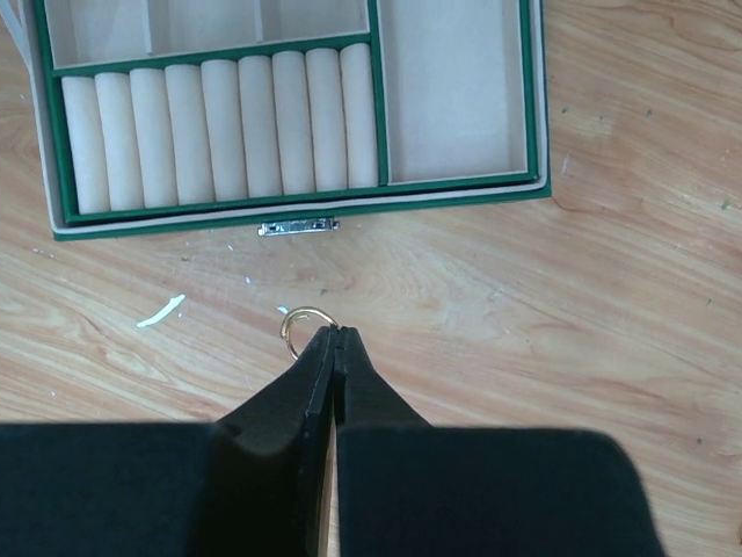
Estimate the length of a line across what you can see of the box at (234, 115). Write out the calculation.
Real size ~ 22.5 cm
Opposite edges: (36, 120), (546, 108)
Apparent size = sqrt((546 - 36)**2 + (120 - 108)**2) = 510 px
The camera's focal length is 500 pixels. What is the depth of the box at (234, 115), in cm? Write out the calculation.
Distance from the camera = focal length * real size / apparent size = 500 * 22.5 / 510 = 22.1 cm
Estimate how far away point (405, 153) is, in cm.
23.5
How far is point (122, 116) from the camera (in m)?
0.227
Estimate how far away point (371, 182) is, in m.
0.224
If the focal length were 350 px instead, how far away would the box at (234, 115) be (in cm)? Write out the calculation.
Distance from the camera = focal length * real size / apparent size = 350 * 22.5 / 510 = 15.4 cm
